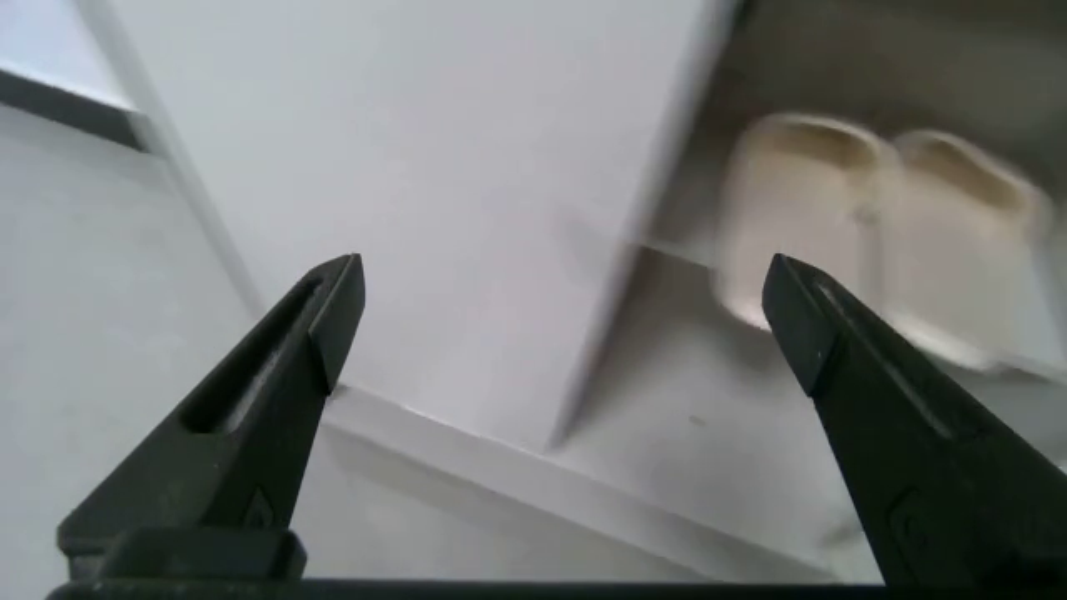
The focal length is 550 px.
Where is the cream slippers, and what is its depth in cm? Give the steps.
Location: (884, 234)
Opposite edges: (722, 203), (1041, 267)
Size in the image = √((1041 − 722)² + (267 − 203)²) = 325 px
Physical size ≈ 21.0 cm
Distance from the camera = focal length × physical size ÷ size in the image = 550 × 21.0 ÷ 325 = 35.5 cm
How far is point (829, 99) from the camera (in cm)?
44.3
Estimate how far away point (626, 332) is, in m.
0.559
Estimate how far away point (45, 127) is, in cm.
84.2
